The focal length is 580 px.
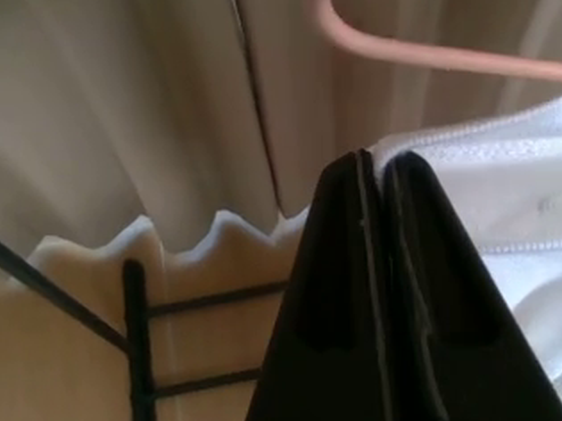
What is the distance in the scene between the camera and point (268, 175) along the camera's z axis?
1.041 meters

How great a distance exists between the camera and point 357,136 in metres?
1.050

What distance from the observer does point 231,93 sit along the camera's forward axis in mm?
841

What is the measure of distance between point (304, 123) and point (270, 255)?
1.268 feet

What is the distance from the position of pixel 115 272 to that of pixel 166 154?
42.1 cm

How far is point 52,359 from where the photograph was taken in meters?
1.232

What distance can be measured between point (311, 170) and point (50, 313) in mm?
641

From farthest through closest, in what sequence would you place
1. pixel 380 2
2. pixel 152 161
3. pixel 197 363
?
pixel 197 363, pixel 152 161, pixel 380 2

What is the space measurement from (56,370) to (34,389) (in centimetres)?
5.2

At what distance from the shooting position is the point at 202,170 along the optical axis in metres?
1.094

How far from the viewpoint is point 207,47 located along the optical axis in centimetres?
76.5

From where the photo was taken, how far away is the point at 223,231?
1298 millimetres

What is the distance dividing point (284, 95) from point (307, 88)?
0.177 ft

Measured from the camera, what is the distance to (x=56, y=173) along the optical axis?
3.249 ft

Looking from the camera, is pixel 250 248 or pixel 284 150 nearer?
pixel 284 150

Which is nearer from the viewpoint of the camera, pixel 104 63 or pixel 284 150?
pixel 104 63

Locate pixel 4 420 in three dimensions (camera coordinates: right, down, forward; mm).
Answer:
(-535, 409, 1187)

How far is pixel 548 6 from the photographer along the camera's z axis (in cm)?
77.4

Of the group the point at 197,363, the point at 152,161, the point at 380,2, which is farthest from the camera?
the point at 197,363

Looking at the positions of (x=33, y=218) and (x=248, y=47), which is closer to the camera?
(x=248, y=47)

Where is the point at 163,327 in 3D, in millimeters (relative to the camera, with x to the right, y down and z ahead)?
(-238, 241, 1228)

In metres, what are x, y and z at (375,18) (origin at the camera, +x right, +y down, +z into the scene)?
(0.132, -0.263, 0.780)

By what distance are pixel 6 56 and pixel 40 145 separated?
7.94 inches
